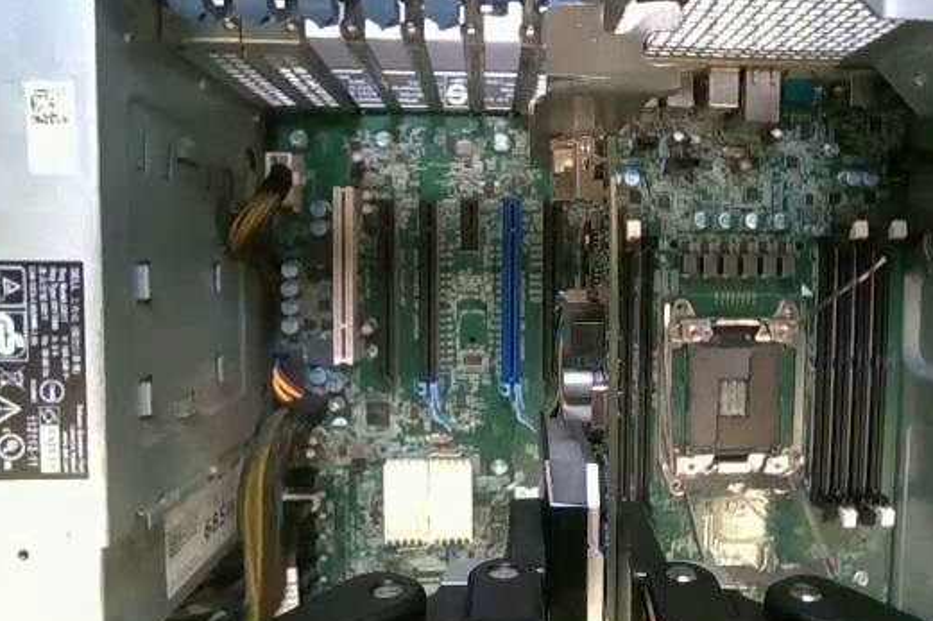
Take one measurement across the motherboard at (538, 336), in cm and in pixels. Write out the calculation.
Actual size: about 31.6 cm
Endpoints: (276, 336), (894, 336)
Size in pixels = 894 - 276 = 618 px
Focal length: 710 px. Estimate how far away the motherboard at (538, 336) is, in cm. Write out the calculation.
Depth = focal length * actual size / size in pixels = 710 * 31.6 / 618 = 36.3 cm
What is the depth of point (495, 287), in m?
0.356
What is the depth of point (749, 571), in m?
0.369
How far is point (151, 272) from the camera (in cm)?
23.5
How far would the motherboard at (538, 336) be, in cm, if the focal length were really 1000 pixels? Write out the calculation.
Depth = focal length * actual size / size in pixels = 1000 * 31.6 / 618 = 51.1 cm
